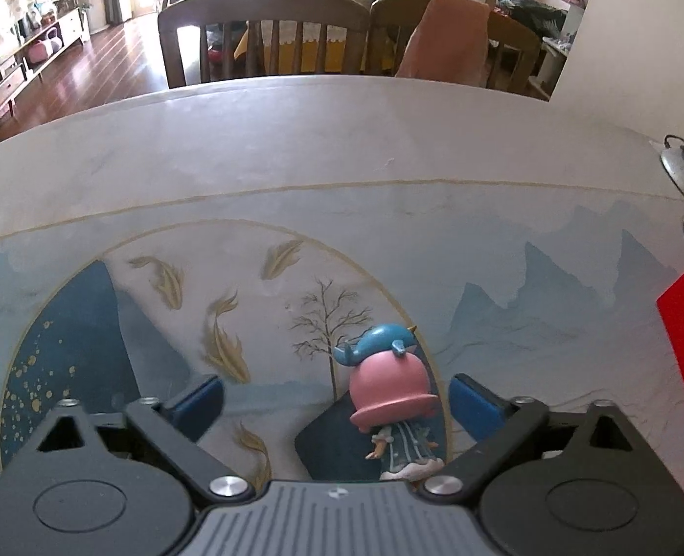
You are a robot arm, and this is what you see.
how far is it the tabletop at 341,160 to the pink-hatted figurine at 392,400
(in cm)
18.1
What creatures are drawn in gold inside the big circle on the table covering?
Golden fish are drawn inside the circle.
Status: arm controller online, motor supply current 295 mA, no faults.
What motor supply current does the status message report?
The status message reports a motor supply current of 295 mA.
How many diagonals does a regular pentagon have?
Five diagonals
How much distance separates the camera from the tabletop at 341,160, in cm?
25.7
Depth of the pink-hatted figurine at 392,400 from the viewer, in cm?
13.6
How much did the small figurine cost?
Can't tell from the photo.
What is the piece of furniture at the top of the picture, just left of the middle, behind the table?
It is a wooden chair with a slatted back.
